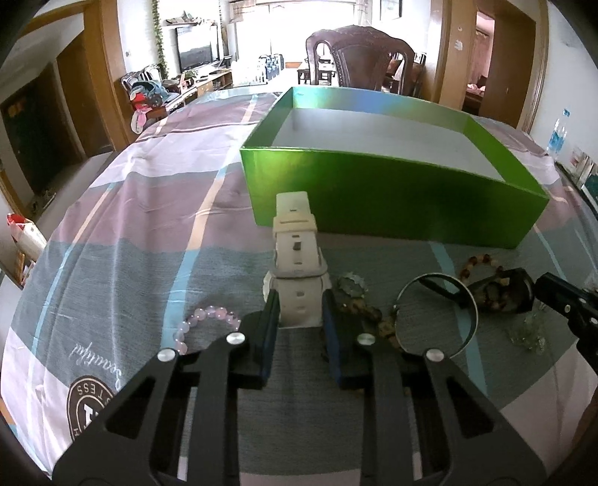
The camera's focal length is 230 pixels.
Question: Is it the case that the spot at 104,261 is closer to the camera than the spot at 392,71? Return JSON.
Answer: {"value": true}

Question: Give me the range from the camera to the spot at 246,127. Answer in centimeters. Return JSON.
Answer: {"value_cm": 34.2}

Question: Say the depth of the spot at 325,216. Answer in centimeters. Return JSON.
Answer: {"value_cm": 17.3}

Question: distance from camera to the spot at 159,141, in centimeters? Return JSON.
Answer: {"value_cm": 34.3}

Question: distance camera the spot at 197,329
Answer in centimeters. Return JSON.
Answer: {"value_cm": 13.3}

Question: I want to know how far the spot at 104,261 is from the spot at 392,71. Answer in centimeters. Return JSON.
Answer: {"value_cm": 313.3}

